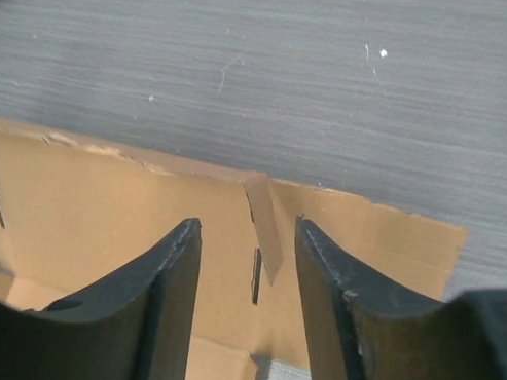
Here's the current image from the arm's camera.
Along the gripper's pointing direction, how far is the fingertip plane from the box seen at (7,181) in m? No need to be exact. Number only. 0.14
Side of the box seen at (7,181) with respect to the end effector: left or right? left
